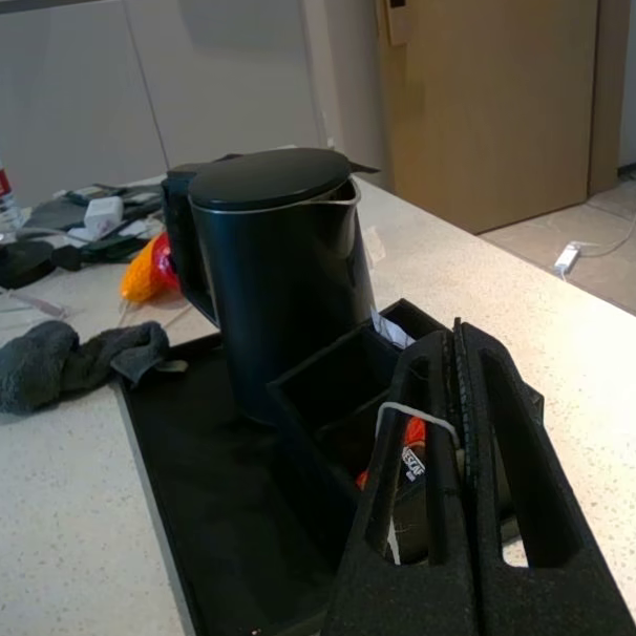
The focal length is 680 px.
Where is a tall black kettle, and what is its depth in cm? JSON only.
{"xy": [261, 208], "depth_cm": 44.5}
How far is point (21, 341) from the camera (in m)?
0.603
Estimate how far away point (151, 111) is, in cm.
190.7
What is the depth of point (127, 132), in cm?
190.4
